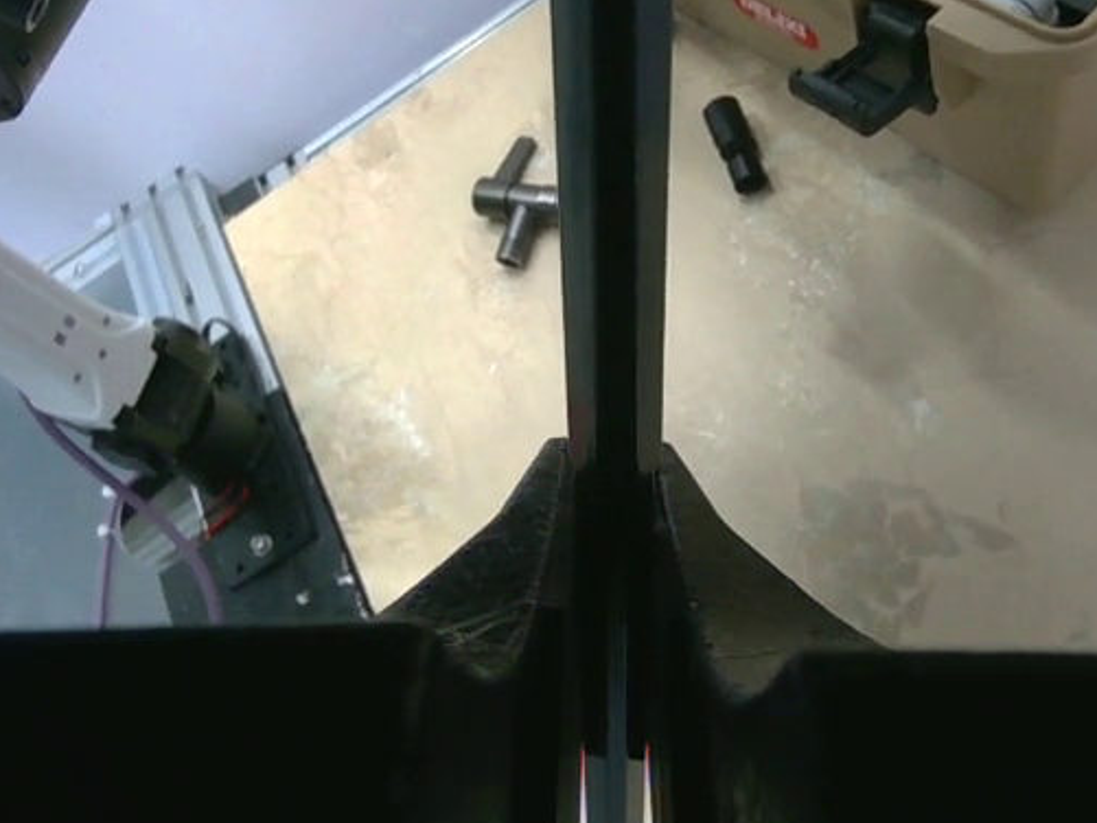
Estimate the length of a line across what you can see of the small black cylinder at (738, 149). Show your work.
Physical size ≈ 7.2 cm
Endpoints: (716, 101), (758, 191)
Size in the image = √((758 - 716)² + (191 - 101)²) = 99 px
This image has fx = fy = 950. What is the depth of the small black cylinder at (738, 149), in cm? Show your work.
Depth = focal length × physical size / size in the image = 950 × 7.2 / 99 = 69.1 cm
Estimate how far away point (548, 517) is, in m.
0.110
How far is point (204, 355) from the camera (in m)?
0.605
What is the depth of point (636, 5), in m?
0.074
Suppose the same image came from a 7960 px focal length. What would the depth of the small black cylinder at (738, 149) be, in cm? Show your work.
Depth = focal length × physical size / size in the image = 7960 × 7.2 / 99 = 578.9 cm
